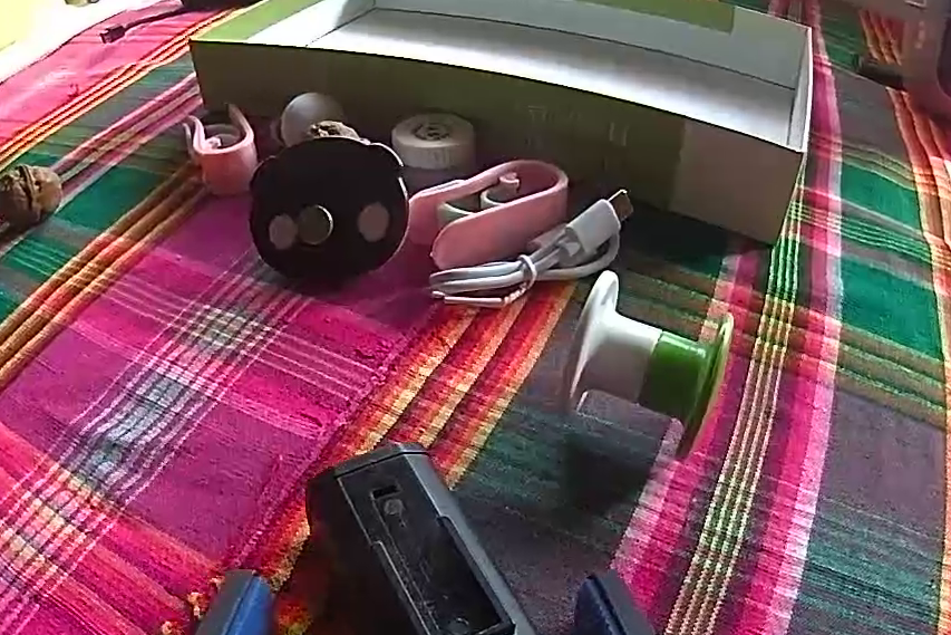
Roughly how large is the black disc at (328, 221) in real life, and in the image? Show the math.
Real size ≈ 4.2 cm
Edge pixels: (328, 137), (328, 285)
Size in the image = 285 - 137 = 148 px
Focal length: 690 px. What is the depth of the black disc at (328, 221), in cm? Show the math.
Distance = focal length × real size / size in the image = 690 × 4.2 / 148 = 19.6 cm
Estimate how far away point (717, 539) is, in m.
0.131
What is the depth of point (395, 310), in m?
0.181
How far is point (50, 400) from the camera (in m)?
0.170
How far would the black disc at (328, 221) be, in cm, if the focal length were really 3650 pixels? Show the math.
Distance = focal length × real size / size in the image = 3650 × 4.2 / 148 = 103.6 cm
